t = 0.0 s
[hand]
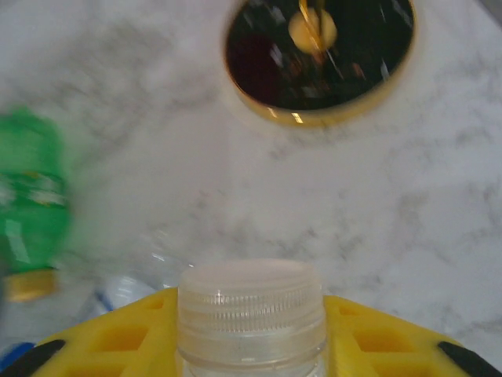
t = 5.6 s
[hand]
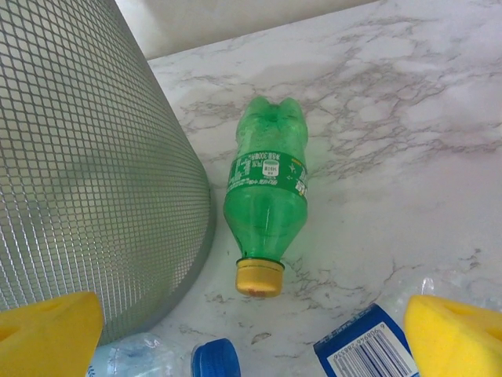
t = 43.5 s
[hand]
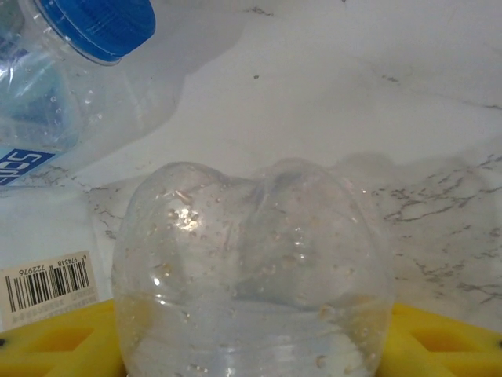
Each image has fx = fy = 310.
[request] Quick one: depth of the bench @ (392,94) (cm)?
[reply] 9.4 cm
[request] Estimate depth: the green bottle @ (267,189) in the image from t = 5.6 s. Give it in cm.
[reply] 20.6 cm
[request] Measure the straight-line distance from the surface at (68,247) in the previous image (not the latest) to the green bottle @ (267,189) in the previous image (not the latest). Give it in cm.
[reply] 11.8 cm
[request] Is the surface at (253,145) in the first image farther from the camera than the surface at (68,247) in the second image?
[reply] yep
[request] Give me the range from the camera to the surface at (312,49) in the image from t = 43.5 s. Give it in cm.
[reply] 10.2 cm
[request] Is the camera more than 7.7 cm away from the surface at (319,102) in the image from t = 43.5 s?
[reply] yep
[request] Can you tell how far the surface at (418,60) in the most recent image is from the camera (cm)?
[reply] 9.1 cm
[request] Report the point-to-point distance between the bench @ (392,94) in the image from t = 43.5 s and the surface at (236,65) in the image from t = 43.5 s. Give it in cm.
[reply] 5.4 cm
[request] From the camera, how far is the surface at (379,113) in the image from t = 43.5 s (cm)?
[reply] 9.5 cm
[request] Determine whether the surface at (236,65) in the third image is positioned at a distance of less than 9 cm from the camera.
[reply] nope
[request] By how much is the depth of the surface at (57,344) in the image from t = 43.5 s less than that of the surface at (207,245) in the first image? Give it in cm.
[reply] 17.5 cm
